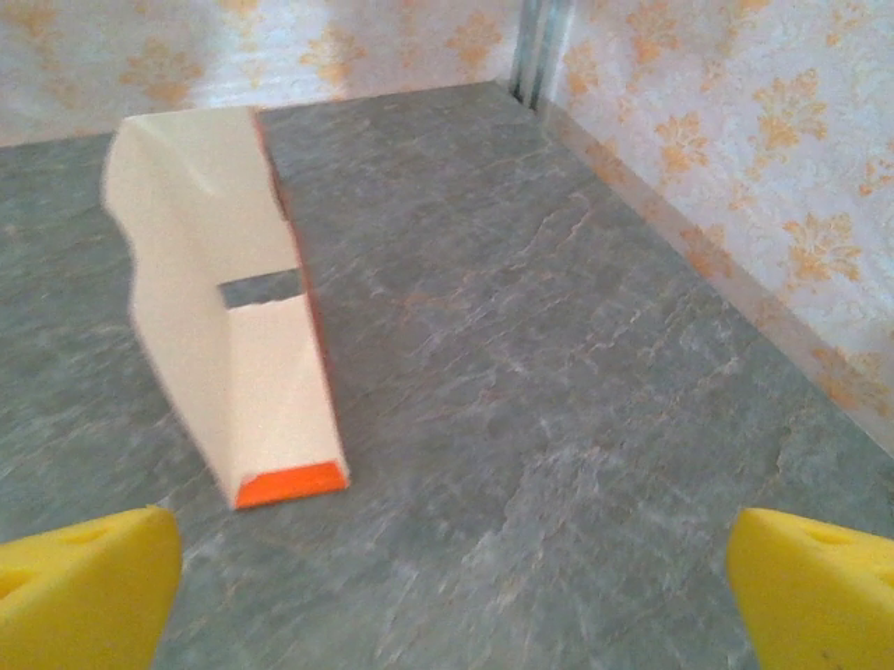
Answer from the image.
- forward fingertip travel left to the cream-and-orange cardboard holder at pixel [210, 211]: 8 inches.
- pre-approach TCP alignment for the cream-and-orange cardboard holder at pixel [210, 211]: Left 5 inches, up 0 inches.
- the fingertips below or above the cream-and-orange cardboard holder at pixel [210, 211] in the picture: Below.
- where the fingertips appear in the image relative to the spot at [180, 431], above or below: Below.
